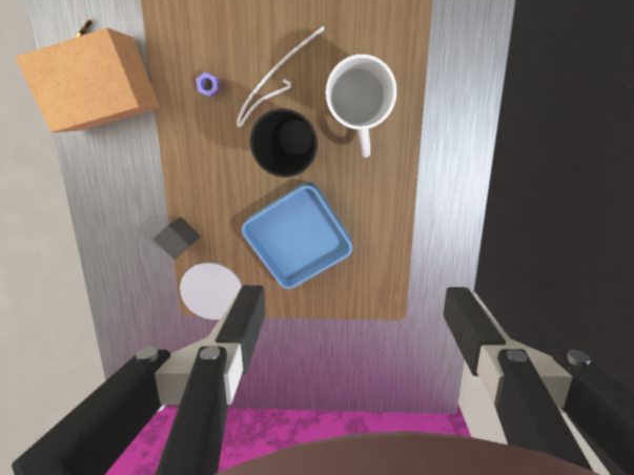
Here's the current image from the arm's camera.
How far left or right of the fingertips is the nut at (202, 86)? 0.181 m left
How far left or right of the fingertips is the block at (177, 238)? 0.227 m left
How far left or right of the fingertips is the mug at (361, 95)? 0.028 m right
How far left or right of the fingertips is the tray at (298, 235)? 0.062 m left
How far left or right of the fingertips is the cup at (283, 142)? 0.078 m left
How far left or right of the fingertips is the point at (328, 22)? 0.015 m left
